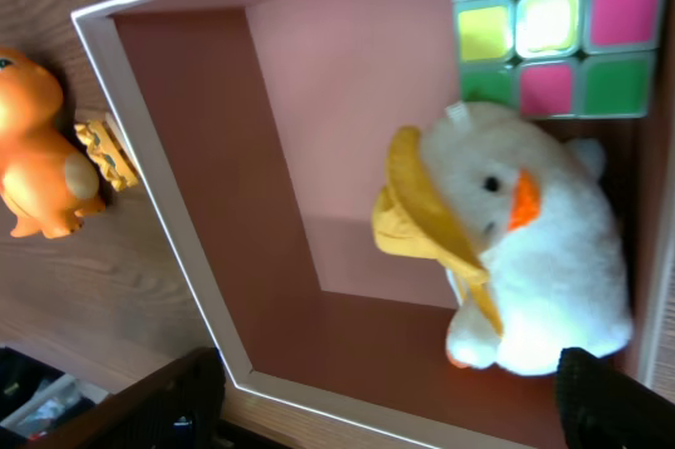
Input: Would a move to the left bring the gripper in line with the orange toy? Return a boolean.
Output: True
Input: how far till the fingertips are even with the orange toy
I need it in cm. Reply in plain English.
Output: 21.3 cm from the fingertips.
